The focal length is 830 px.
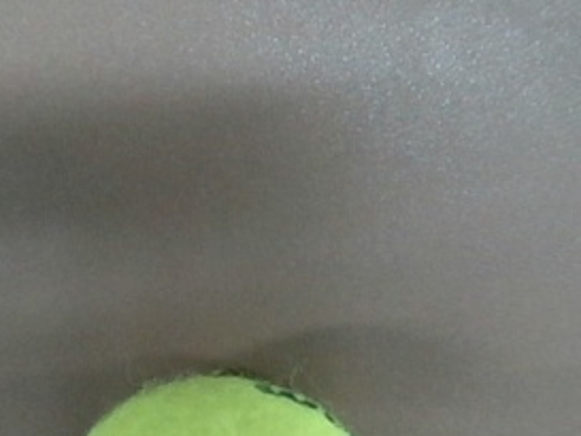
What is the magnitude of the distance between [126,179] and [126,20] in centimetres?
3.2

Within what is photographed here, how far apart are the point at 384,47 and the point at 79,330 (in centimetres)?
8.6

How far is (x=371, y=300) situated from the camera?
175 millimetres

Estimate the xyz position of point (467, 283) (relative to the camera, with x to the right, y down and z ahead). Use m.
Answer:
(0.037, 0.014, 0.175)

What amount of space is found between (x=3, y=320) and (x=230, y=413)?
0.206ft

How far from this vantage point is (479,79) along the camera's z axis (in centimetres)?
17.1

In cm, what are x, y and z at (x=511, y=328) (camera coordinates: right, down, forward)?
(4.8, 2.4, 17.7)

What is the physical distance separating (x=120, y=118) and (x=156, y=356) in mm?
51

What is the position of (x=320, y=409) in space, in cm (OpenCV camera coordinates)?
(0.5, 3.5, 14.9)

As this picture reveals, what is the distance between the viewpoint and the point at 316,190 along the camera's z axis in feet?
0.564

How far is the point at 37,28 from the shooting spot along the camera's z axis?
0.545 feet

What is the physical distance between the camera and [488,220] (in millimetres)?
174

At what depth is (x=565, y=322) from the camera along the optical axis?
0.580 ft

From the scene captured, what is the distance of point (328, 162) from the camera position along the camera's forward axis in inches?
6.75

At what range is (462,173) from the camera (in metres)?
0.173

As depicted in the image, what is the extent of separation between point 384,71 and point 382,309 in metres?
0.050

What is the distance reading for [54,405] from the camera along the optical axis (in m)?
0.175

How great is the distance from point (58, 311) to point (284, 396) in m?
0.056
